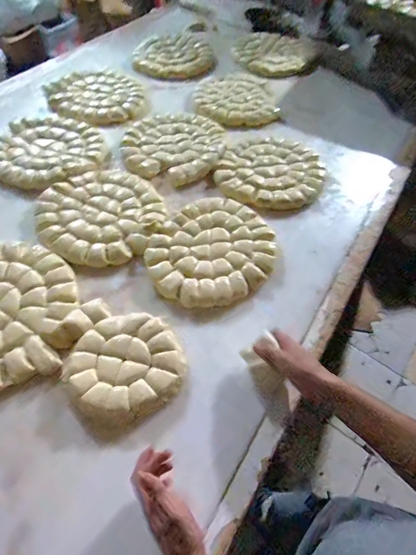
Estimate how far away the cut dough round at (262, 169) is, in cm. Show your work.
Opposite edges: (216, 165), (324, 181)
Actual size ≈ 28.0 cm
Apparent size = √((324 − 216)² + (181 − 165)²) = 109 px
Focal length ≈ 320 px
Distance = focal length × actual size ÷ apparent size = 320 × 28.0 ÷ 109 = 82.2 cm
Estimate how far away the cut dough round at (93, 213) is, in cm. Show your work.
Opposite edges: (34, 217), (168, 217)
Actual size ≈ 29.5 cm
Apparent size = 168 − 34 = 134 px
Distance = focal length × actual size ÷ apparent size = 320 × 29.5 ÷ 134 = 70.4 cm
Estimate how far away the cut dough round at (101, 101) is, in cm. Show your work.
Opposite edges: (47, 103), (145, 93)
Actual size ≈ 30.1 cm
Apparent size = √((145 − 47)² + (103 − 93)²) = 99 px
Distance = focal length × actual size ÷ apparent size = 320 × 30.1 ÷ 99 = 97.3 cm
